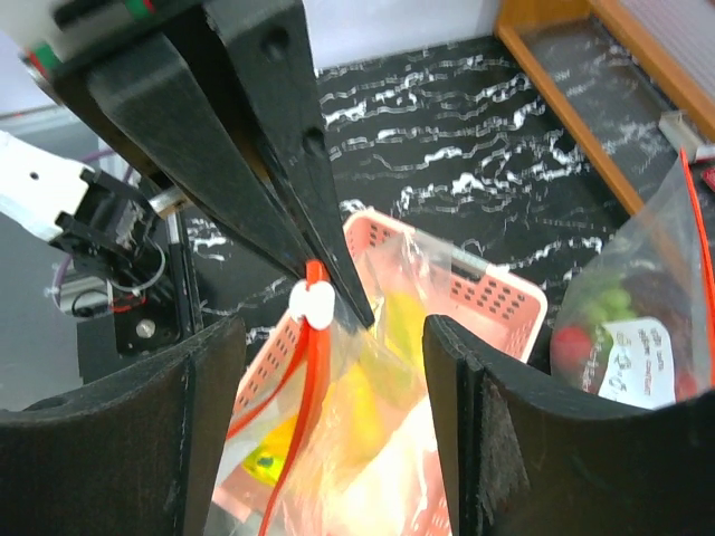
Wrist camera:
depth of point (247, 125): 13.5 centimeters
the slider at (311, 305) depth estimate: 14.6 centimeters
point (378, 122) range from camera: 61.1 centimeters
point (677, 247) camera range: 30.3 centimeters
